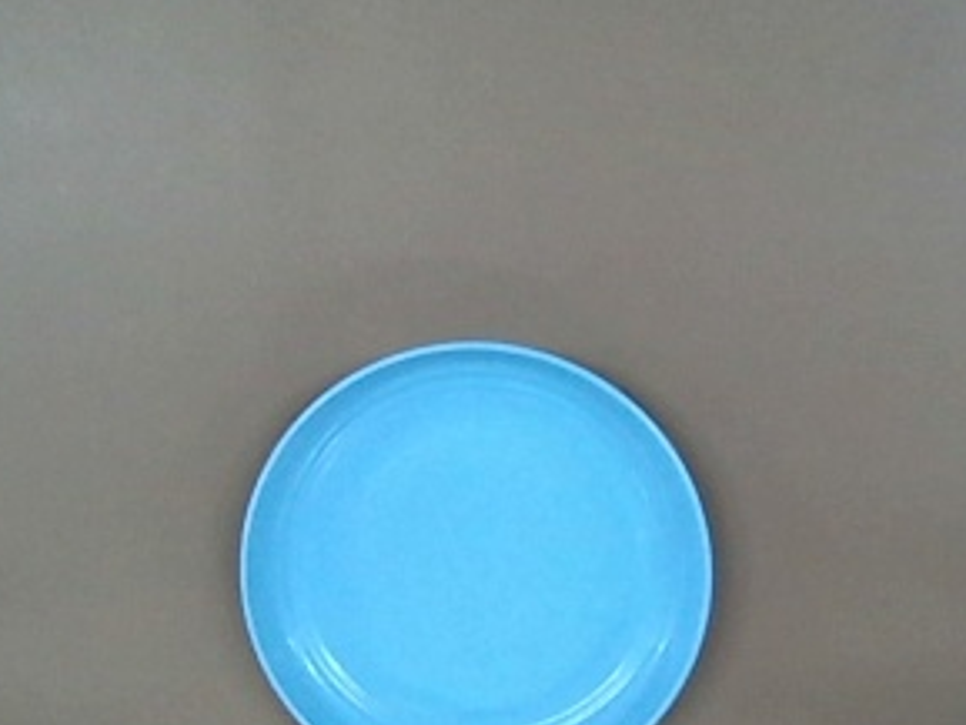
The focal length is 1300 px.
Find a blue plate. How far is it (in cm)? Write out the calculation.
Location: (476, 539)
Edges: (242, 572), (710, 572)
Span in the image = 710 - 242 = 468 px
Physical span ~ 20.1 cm
Distance from the camera = focal length * physical span / span in the image = 1300 * 20.1 / 468 = 55.8 cm
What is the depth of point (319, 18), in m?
0.537
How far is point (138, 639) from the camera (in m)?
0.581
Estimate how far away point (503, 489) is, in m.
0.561
